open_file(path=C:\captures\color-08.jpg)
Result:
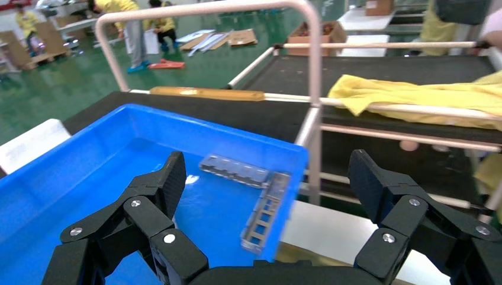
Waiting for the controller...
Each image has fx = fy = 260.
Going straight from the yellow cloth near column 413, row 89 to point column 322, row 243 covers 713 mm.
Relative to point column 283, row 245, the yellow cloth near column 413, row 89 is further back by 375 mm.
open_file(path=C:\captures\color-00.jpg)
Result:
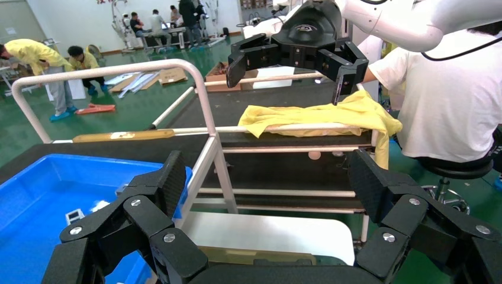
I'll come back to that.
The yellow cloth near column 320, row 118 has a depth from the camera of 1130 mm.
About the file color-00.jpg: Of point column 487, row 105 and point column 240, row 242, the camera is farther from point column 487, row 105.
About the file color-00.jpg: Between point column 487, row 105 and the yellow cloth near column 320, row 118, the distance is 564 mm.
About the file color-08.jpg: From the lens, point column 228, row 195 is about 406 mm away.
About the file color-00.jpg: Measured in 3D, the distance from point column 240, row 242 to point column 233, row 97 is 1098 mm.
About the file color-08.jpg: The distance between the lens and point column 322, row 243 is 570 mm.
